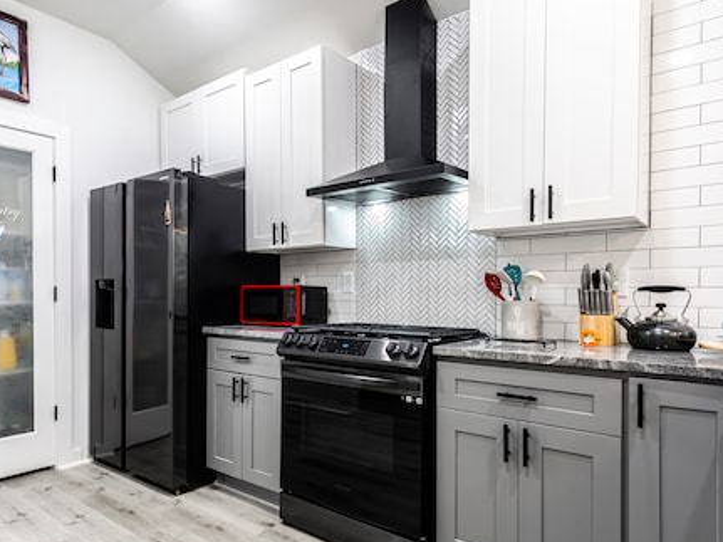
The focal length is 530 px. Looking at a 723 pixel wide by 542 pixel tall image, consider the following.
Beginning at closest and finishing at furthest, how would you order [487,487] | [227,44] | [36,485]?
[487,487], [36,485], [227,44]

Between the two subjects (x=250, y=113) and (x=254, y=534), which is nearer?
(x=254, y=534)

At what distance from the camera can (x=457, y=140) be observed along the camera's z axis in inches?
115

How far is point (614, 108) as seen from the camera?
85.6 inches

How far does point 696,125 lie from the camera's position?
230 centimetres

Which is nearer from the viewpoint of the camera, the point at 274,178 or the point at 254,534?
the point at 254,534

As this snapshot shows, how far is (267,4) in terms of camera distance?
125 inches

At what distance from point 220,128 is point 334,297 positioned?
4.50 feet

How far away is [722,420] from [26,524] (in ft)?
9.58

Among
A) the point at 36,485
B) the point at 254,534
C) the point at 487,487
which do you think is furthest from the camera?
the point at 36,485

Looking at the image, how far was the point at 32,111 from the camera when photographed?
325 cm

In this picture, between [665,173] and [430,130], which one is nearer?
[665,173]

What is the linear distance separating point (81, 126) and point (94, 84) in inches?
12.8

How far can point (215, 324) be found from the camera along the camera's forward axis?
314 centimetres

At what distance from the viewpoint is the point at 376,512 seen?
2208 millimetres

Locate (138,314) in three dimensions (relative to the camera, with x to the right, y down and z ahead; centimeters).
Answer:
(-136, 27, 312)

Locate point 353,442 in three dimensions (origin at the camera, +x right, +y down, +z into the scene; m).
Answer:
(-0.04, 0.75, 2.30)

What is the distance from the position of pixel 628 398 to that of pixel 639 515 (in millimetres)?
365

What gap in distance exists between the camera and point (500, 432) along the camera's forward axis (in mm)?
1997

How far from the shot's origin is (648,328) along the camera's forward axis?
2.11 m

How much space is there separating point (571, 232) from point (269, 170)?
68.8 inches

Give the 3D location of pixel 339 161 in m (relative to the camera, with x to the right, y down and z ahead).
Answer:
(-0.14, -0.63, 3.15)

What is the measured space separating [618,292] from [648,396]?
0.76m
